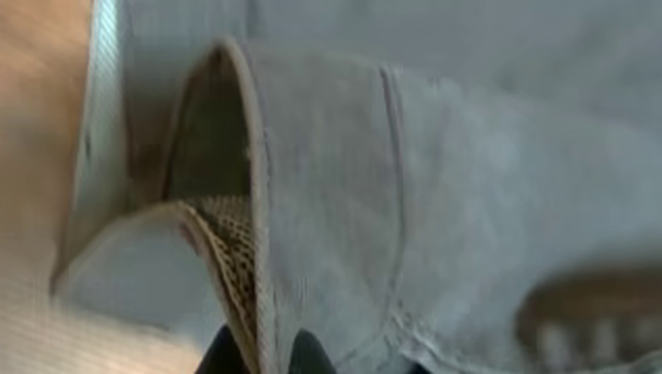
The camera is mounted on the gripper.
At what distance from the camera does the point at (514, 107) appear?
About 30.5 cm.

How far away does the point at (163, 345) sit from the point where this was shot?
27.5 cm, roughly.

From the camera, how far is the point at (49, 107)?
Around 24.6 cm.

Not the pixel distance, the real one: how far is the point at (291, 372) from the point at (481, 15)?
About 25.2 cm apart.

